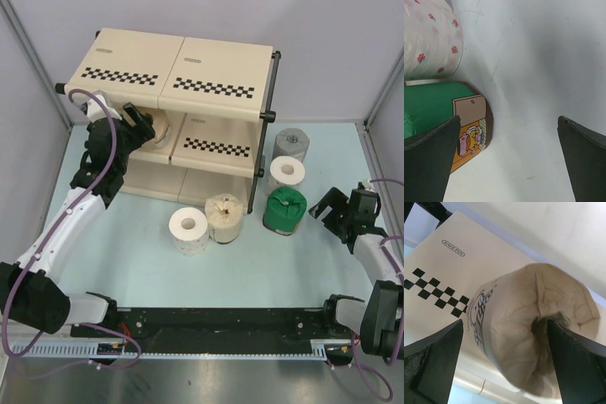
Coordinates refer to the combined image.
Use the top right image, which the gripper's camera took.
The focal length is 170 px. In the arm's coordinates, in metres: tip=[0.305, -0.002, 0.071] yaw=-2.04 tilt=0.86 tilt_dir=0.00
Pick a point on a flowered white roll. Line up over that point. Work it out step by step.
Flowered white roll: pixel (412, 37)
Spot straight below the gripper: (530, 107)
Error right in the picture ≈ -0.093 m
Error up in the picture ≈ 0.074 m
Picture right, in the arm's axes = (cos(yaw), sin(yaw)) = (cos(-2.04), sin(-2.04)) = (-0.452, -0.892)
Picture up, in the arm's axes = (-sin(yaw), cos(yaw)) = (0.892, -0.452)
Move = error right × picture right + error up × picture up = -0.093 × (-0.452, -0.892) + 0.074 × (0.892, -0.452) = (0.108, 0.050) m
Goal = tip + move = (0.305, -0.002) + (0.108, 0.050) = (0.413, 0.048) m
Length of the move = √(0.108² + 0.050²) = 0.119 m
Lined up before the move (within 0.02 m)? 0.119 ≥ 0.02, so no
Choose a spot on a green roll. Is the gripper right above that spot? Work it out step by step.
Green roll: pixel (408, 107)
Spot straight below the gripper: (530, 107)
Error right in the picture ≈ -0.066 m
Error up in the picture ≈ 0.013 m
Picture right, in the arm's axes = (cos(yaw), sin(yaw)) = (cos(-2.04), sin(-2.04)) = (-0.452, -0.892)
Picture up, in the arm's axes = (-sin(yaw), cos(yaw)) = (0.892, -0.452)
Move = error right × picture right + error up × picture up = -0.066 × (-0.452, -0.892) + 0.013 × (0.892, -0.452) = (0.041, 0.053) m
Goal = tip + move = (0.305, -0.002) + (0.041, 0.053) = (0.346, 0.051) m
Length of the move = √(0.041² + 0.053²) = 0.067 m
Lined up (within 0.02 m)? 0.067 ≥ 0.02, so no
